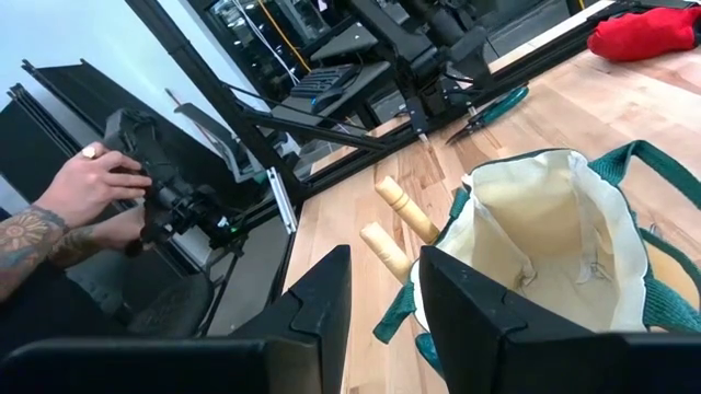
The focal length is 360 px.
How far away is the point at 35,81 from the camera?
2325mm

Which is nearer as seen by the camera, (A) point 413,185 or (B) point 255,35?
(A) point 413,185

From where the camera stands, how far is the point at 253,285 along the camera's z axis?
8.117 ft

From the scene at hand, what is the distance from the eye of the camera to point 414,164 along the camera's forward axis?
678 mm

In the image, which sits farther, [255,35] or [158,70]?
[255,35]

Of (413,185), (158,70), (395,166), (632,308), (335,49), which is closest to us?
(632,308)

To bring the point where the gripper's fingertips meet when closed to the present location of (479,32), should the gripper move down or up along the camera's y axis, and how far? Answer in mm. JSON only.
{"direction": "up", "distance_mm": 242}

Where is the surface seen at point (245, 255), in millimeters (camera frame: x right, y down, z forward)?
(-934, 493, 2986)

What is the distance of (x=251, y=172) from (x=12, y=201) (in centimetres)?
169.4

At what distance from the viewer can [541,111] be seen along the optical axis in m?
0.579

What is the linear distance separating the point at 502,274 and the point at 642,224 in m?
0.166

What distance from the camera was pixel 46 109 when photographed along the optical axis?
7.870 feet

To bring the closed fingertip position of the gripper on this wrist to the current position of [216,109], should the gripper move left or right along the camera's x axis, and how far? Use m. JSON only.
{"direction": "left", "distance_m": 0.292}

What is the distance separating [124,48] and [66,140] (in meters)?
1.059

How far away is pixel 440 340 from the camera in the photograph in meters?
0.086

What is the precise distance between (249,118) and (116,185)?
0.918 feet

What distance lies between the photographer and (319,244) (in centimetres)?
65.2

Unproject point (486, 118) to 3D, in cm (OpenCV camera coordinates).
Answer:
(23.4, -14.1, 63.4)

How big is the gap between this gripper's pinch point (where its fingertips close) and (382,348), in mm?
332

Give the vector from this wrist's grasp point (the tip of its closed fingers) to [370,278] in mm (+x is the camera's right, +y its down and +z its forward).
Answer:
(10, 97, 394)

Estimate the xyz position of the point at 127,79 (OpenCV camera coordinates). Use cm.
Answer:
(-203.2, -104.5, 311.1)

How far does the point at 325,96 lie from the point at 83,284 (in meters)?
1.269

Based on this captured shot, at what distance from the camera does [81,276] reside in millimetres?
1449

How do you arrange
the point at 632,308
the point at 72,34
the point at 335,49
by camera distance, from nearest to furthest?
the point at 632,308 < the point at 335,49 < the point at 72,34

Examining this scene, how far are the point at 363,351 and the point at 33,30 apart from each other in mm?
3550

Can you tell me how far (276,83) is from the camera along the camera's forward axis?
362.1 cm

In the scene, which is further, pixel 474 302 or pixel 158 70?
pixel 158 70
